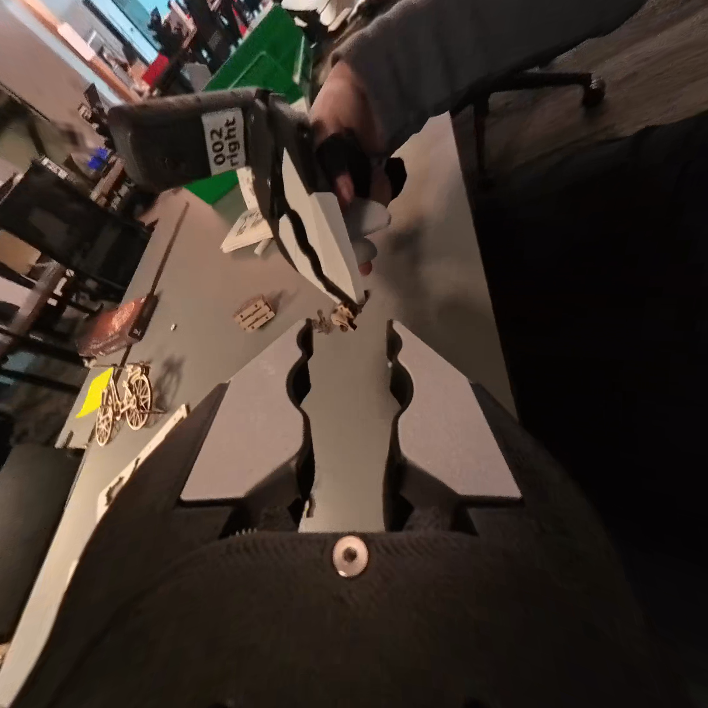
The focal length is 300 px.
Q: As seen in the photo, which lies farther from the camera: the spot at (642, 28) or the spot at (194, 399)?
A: spot at (642, 28)
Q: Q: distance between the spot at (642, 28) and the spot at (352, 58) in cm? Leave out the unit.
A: 159.2
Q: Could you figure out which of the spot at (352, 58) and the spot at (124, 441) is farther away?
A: spot at (124, 441)
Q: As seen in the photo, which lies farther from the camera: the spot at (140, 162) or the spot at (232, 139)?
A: spot at (232, 139)
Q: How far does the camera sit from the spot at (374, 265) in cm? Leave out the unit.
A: 26.4
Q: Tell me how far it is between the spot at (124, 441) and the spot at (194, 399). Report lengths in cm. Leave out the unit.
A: 15.1
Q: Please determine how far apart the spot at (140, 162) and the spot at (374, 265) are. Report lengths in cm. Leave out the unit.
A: 17.4
